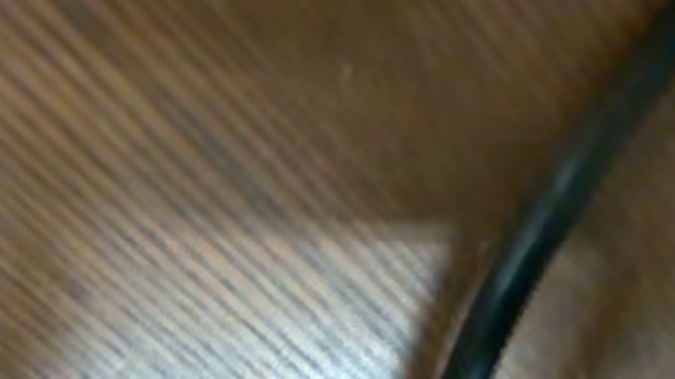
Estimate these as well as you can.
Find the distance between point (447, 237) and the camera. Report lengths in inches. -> Somewhere near 3.5 inches.
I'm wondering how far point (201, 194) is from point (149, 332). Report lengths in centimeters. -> 2.1 centimeters or so.
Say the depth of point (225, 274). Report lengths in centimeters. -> It's 8.8 centimeters away.
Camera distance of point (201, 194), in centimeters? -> It's about 8.4 centimeters away.
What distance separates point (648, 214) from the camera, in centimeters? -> 9.0 centimeters or so.
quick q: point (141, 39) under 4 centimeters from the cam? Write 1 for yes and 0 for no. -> 0
